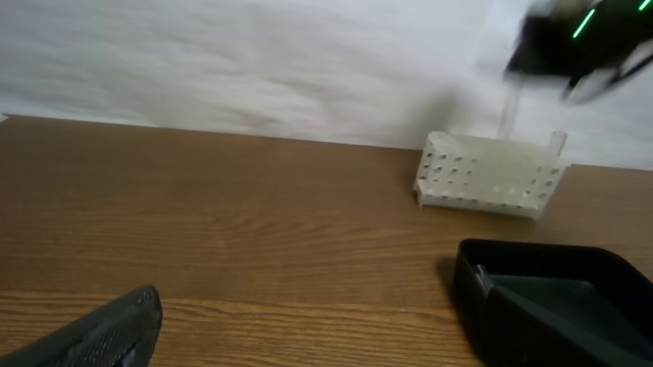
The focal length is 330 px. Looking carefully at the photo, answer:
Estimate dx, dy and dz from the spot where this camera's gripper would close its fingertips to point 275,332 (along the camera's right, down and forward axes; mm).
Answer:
(-38, 89, 181)

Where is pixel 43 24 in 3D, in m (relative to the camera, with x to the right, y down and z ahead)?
(-0.450, -0.260, 0.532)

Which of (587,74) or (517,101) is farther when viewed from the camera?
(517,101)

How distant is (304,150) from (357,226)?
0.226 m

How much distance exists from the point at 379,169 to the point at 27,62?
630 millimetres

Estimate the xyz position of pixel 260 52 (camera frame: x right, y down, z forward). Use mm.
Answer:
(-102, -225, 559)

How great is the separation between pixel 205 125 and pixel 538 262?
56.4 centimetres

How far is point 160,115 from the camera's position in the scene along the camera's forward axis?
2.014 ft

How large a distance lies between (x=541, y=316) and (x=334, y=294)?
0.847 ft

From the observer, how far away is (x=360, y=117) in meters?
0.620

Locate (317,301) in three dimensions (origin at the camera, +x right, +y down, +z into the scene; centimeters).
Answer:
(-0.3, 11.0, 31.1)

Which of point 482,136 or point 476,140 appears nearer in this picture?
point 476,140

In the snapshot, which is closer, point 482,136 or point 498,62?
point 498,62

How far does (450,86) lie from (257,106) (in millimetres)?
351

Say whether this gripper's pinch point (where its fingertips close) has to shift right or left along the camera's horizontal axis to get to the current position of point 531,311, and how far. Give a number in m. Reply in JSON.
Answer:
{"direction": "right", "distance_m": 0.050}

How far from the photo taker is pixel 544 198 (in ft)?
1.539

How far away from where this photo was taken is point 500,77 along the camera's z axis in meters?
0.585

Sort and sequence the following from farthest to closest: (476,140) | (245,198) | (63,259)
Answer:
1. (476,140)
2. (245,198)
3. (63,259)

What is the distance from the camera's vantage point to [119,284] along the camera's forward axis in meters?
0.303

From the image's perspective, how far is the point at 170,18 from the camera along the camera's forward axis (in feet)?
1.741

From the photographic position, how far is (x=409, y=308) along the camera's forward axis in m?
0.313

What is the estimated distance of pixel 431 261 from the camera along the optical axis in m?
0.375

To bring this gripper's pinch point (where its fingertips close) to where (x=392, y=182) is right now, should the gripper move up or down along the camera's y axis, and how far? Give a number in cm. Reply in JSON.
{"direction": "up", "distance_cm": 3.9}

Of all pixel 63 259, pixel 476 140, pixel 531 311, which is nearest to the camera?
pixel 531 311

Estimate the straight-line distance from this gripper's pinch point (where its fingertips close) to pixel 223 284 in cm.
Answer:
24.5

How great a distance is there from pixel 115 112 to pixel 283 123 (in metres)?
0.311

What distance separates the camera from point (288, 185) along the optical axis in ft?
1.598
